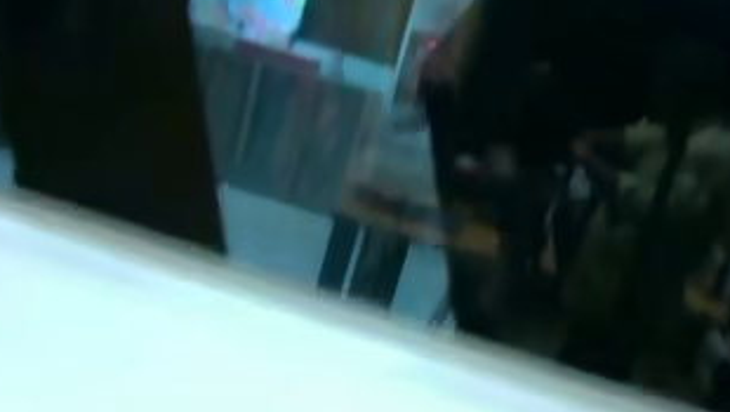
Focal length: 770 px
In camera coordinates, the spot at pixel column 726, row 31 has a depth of 610 mm.
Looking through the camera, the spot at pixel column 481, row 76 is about 654 mm away.
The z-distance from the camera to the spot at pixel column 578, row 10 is 630 mm.
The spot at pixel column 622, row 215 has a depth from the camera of 648 mm.
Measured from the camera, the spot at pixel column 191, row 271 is 688 mm away.
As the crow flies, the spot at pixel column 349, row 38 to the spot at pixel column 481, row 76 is 119 mm.
